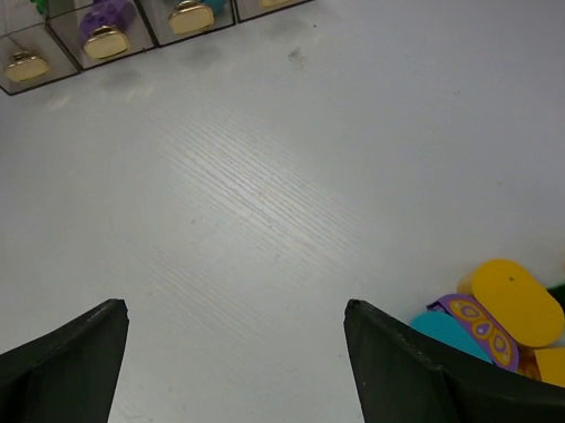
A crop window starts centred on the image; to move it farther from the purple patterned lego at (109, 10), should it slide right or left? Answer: Right
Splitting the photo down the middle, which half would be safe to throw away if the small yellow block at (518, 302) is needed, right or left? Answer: Left
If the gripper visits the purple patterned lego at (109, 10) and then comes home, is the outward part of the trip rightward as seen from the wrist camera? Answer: No
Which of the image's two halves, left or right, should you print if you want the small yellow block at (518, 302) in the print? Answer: Right
